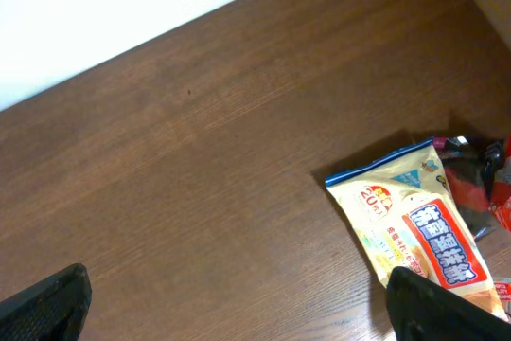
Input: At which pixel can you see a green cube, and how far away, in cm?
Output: I don't see a green cube.
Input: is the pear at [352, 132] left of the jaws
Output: No pear in view, so I can't say.
